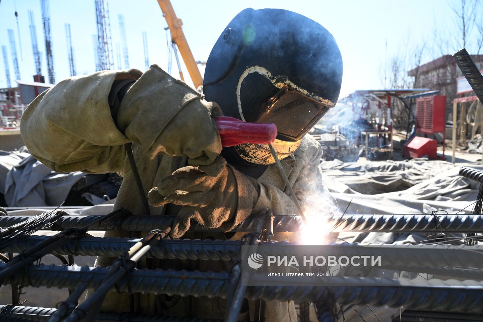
1. I'd like the distance from the camera to the protective glove @ (206, 197). Measure in inches.
29.0 inches
2. I'd like the distance from the camera to pixel (99, 243). Measure in inches.
25.4 inches
3. I'd like the distance from the camera to the welding electrode rod @ (287, 183). Measure in inches.
24.5 inches
4. I'd like the distance from the camera to the black welding helmet. Measure in inches.
33.1 inches
5. I'd like the distance from the camera to pixel (147, 174). Measure in inches.
35.9 inches
6. I'd like the distance from the camera to pixel (125, 222). Measure in inches.
30.3 inches
